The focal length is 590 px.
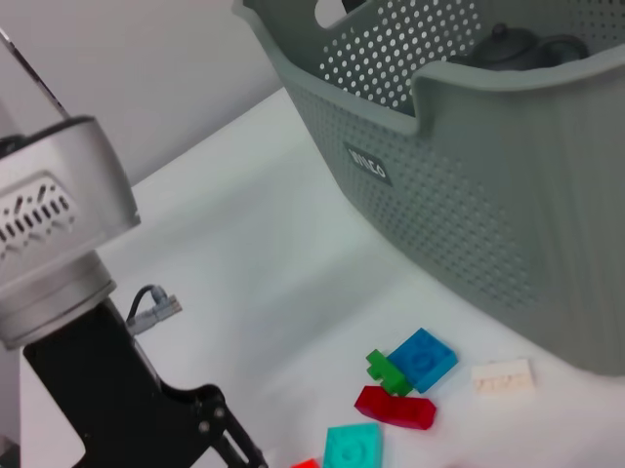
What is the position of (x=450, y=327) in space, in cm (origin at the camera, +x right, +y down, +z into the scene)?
(8.5, 5.8, 38.3)

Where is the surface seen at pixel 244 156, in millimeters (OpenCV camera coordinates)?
(-87, -96, 694)

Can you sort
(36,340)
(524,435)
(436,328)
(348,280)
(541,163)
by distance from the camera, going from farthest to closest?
(348,280), (436,328), (524,435), (36,340), (541,163)

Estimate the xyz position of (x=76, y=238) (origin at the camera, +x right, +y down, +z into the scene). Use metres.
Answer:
(-0.104, 0.000, 0.255)

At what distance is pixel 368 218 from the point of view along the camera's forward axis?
18.85 inches

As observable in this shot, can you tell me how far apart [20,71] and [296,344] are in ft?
1.581

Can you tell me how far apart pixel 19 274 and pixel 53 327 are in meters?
0.027

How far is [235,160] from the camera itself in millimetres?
696

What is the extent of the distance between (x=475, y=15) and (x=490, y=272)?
33.2 cm

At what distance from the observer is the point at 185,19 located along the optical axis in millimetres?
722

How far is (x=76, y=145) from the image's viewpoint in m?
0.252

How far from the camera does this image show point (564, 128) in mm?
204

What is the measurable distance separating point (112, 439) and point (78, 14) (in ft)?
1.830

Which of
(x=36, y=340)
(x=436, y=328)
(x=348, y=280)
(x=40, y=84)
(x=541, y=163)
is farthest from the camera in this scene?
(x=40, y=84)

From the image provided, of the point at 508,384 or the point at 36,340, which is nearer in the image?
the point at 36,340

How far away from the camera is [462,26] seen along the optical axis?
0.552 metres

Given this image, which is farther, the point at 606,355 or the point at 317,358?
the point at 317,358

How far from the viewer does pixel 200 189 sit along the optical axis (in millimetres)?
680

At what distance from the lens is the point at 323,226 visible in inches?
20.58

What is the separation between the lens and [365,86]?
0.533 meters

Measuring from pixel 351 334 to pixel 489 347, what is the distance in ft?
0.323

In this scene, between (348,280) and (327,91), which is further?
(348,280)

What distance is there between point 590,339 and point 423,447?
108 millimetres
